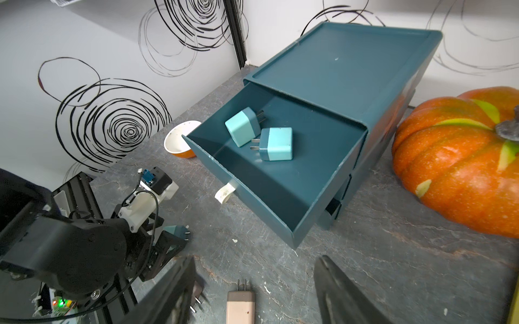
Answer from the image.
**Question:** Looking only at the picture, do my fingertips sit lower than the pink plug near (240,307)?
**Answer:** no

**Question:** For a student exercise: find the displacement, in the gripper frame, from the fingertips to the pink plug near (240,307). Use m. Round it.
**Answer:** 0.02 to the left / 0.22 down / 0.09 forward

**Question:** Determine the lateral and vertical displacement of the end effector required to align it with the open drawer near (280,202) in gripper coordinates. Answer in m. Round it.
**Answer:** 0.03 to the right / 0.05 down

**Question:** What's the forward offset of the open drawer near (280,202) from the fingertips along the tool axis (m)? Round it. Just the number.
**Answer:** 0.12

